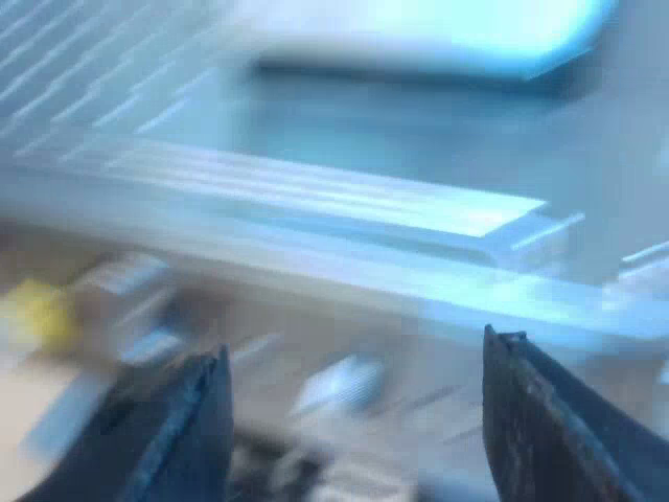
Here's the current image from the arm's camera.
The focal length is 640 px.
Check which of the long metal ledge seen at (314, 199) and the surface at (183, 416) is farther from the camera.
[A] the long metal ledge seen at (314, 199)
[B] the surface at (183, 416)
A
distance from camera to the surface at (558, 410)?
[A] 9.1cm
[B] 16.9cm
[C] 4.9cm
[D] 31.4cm
A
Guess how far the surface at (359, 487) is from the lens.
[A] 39.4cm
[B] 67.3cm
A
Depth reading at the surface at (527, 233)?
[A] 144.0cm
[B] 54.0cm
[C] 88.2cm
B
What depth would a depth sensor at the camera report for the surface at (86, 146)?
[A] 110.9cm
[B] 73.0cm
B
The surface at (277, 170) is how far from the camera?
[A] 264.1cm
[B] 130.4cm
[C] 64.4cm
[D] 31.8cm
C
What's the 3D distance the long metal ledge seen at (314, 199) to the surface at (86, 146)?
[A] 51.7cm
[B] 29.9cm
[C] 89.5cm
B
